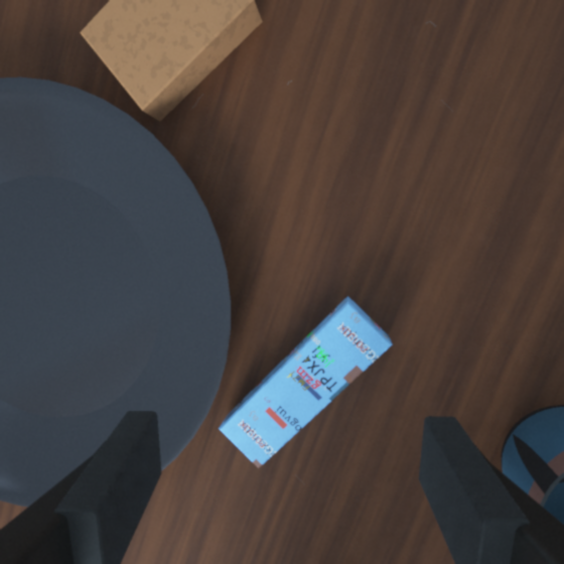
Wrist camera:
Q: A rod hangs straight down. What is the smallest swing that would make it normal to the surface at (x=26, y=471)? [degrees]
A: 24 degrees.
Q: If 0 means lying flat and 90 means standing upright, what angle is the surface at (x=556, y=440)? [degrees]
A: 86 degrees.
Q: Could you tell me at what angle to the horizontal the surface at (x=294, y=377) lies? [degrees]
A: 0 degrees.
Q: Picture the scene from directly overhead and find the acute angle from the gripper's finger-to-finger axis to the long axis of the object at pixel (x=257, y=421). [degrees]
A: 47 degrees.
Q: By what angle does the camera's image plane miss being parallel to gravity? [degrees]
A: 79 degrees.
